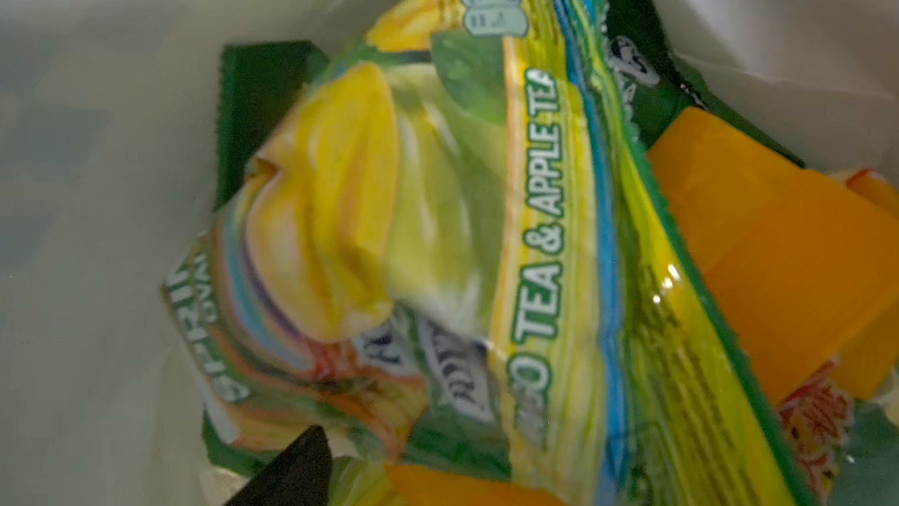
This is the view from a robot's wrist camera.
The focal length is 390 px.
After a horizontal mirror of the image, is the orange packet near (787, 256) found to the left or right of the green-yellow packet near (478, 199)?
left
During a right-to-left gripper sweep in the camera's view, is the orange packet near (787, 256) reached before or after the gripper's present spot?
before
